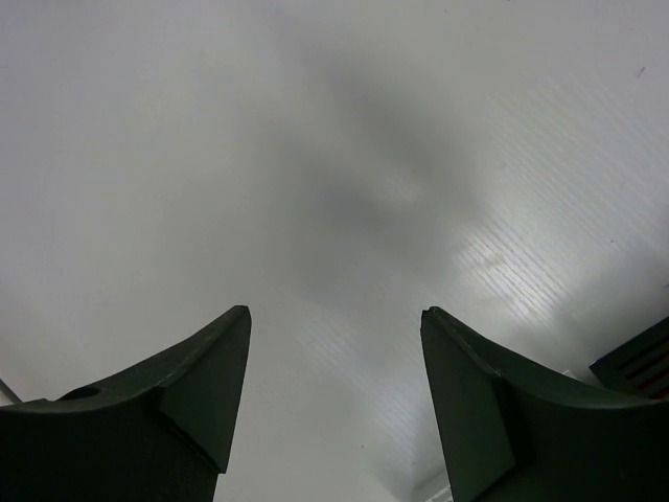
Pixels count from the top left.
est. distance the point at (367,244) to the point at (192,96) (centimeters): 17.1
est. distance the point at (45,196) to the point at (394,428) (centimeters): 35.1
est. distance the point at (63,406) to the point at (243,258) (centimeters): 25.8
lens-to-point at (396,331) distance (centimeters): 30.4
